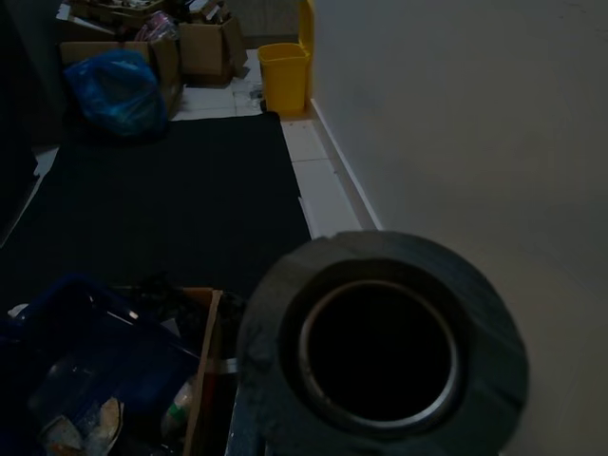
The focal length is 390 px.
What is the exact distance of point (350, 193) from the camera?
1301 mm

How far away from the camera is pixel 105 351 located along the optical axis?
683 mm

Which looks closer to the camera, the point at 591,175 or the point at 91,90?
the point at 591,175

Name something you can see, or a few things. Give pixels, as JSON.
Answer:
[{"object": "small yellow bin", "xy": [284, 75]}, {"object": "blue bag", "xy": [119, 91]}]

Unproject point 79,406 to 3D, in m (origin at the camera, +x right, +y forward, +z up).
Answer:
(-0.374, 0.646, -0.298)

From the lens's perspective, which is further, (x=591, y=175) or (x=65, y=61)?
(x=65, y=61)

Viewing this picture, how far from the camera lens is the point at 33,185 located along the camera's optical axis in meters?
1.356

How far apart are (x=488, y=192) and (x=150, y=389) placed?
64.8 centimetres

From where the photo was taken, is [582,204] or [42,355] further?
[42,355]

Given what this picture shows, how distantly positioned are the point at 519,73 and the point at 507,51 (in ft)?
0.132

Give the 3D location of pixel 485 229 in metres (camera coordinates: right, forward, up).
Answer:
(0.292, 0.621, -0.004)

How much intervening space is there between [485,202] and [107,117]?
1449 mm

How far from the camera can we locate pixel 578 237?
0.452 meters

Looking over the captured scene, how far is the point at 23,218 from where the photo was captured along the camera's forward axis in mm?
1218

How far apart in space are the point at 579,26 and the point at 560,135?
0.380 feet

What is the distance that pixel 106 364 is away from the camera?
0.676 metres

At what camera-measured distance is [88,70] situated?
148.0 cm

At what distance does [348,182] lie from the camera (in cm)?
130.7
